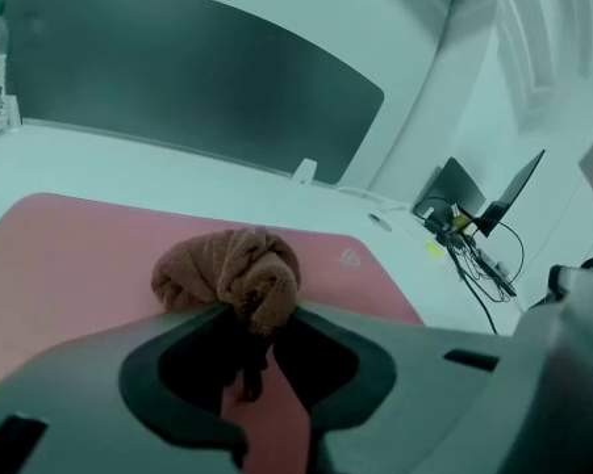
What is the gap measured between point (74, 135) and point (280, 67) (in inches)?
14.24

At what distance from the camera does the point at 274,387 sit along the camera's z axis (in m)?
0.123

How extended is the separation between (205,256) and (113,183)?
18.5 cm

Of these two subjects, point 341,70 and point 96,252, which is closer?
point 96,252

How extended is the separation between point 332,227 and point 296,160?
0.524 feet

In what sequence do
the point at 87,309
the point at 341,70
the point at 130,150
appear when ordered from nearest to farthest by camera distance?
the point at 87,309
the point at 130,150
the point at 341,70

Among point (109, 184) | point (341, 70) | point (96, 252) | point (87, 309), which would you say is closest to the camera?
point (87, 309)

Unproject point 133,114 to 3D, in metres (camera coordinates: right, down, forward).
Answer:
(-0.247, -0.186, 0.204)

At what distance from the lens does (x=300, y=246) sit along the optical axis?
0.244 metres

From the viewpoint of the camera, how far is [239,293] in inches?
3.70

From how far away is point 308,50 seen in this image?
242 mm

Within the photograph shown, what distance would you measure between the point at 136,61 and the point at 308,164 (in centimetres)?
35.7

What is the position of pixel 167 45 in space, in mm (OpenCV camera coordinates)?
(-167, -266, 159)

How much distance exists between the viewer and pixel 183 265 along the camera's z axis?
3.69 inches

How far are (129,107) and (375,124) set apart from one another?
0.791 m

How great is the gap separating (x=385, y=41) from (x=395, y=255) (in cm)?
71.3

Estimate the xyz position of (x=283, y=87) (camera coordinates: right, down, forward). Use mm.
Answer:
(-12, -245, 272)

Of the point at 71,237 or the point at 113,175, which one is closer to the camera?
the point at 71,237

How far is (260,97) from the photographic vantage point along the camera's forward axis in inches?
10.69

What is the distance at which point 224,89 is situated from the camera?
0.240 m

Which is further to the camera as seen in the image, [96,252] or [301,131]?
[301,131]

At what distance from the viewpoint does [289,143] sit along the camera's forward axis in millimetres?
352

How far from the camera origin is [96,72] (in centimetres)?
13.3
